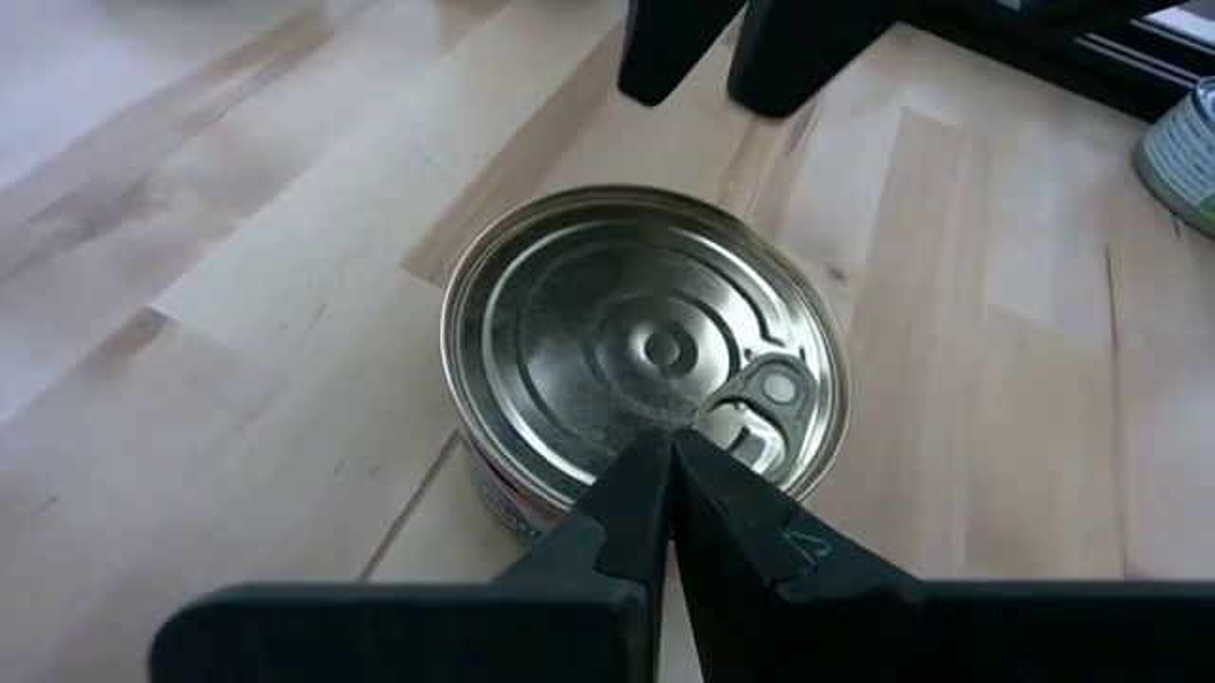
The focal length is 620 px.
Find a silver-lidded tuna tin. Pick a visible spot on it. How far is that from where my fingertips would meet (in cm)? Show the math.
Where the fingertips would meet: at (669, 454), depth ≈ 11.0 cm
Silver-lidded tuna tin: at (635, 321), depth ≈ 12.4 cm
Ahead = object depth − fingertip depth = 12.4 − 11.0 = 1.4 cm
Right of the fingertips ≈ -0.6 cm
Down from the fingertips ≈ -2.4 cm
Straight-line distance = √(ahead² + right² + down²) = √(1.4² + (-0.6)² + (-2.4)²) = 2.8 cm
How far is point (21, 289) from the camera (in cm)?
14.6
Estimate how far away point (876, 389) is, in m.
0.18
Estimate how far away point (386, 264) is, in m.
0.17
